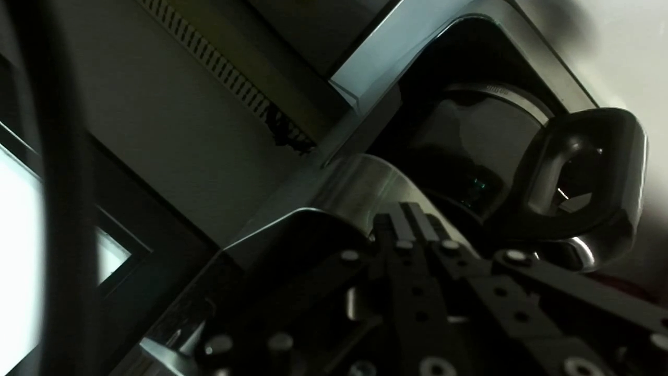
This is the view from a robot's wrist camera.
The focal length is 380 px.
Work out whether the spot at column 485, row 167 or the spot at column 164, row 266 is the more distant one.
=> the spot at column 164, row 266
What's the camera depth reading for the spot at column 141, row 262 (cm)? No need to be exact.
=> 49 cm
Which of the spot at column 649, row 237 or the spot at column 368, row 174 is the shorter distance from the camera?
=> the spot at column 368, row 174
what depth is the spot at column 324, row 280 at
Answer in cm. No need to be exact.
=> 11 cm
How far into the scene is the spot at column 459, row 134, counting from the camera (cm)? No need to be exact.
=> 30 cm
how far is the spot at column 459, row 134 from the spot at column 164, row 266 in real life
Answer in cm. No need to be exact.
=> 41 cm
